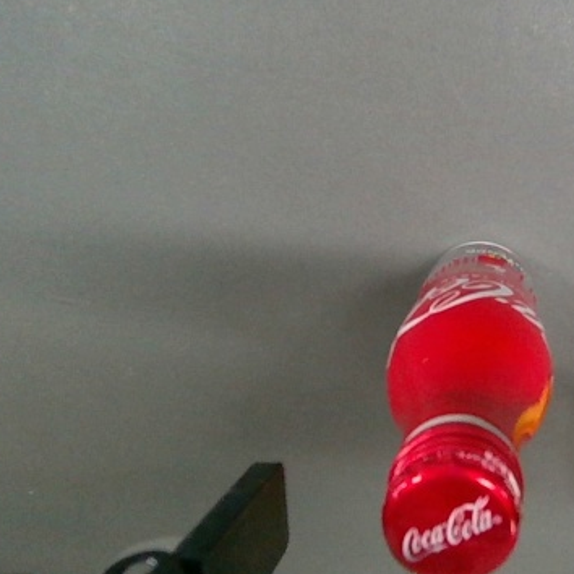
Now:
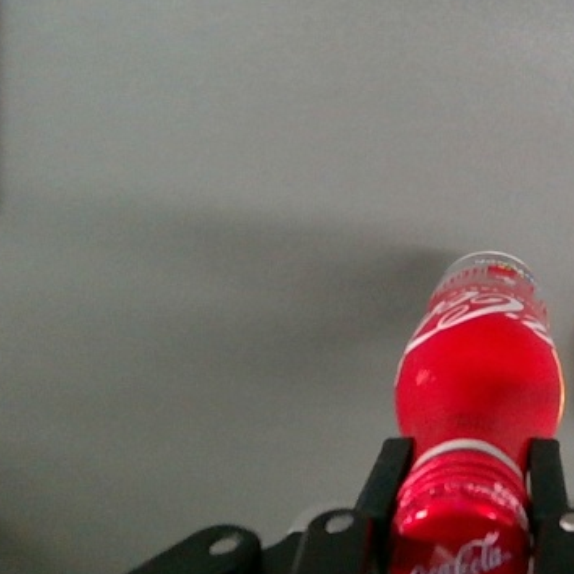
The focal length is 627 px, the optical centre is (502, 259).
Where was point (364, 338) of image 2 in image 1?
[309, 399]
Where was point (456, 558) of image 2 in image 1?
moved
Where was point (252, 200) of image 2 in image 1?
[156, 213]
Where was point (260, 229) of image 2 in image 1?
[167, 253]
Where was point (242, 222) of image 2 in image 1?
[143, 244]
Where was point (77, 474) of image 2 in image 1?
out of view
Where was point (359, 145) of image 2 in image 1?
[300, 138]
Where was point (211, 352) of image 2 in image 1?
[102, 420]
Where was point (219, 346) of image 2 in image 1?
[113, 411]
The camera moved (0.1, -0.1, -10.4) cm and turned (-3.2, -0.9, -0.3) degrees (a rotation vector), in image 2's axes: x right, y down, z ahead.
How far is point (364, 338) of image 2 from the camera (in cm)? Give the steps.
In image 1: (309, 399)
Lens distortion: small
Corrected for the turn = (309, 399) rotated by (3.2, 0.9, 0.3) degrees = (321, 361)
Shift in x = 321 - 364 = -43 px
Pixels from centre = 321 - 502 = -181 px
Depth = (focal length * move right - pixels from centre * move ahead) / shift = (627 * 0.1 - (-181) * (-10.4)) / (-43) = (62.7 - 1882.4) / (-43) = -1819.7 / (-43) = 42.3 cm
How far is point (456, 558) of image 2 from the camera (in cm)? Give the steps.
In image 1: it moved, so can't triangulate
Estimated depth ~ 11.4 cm
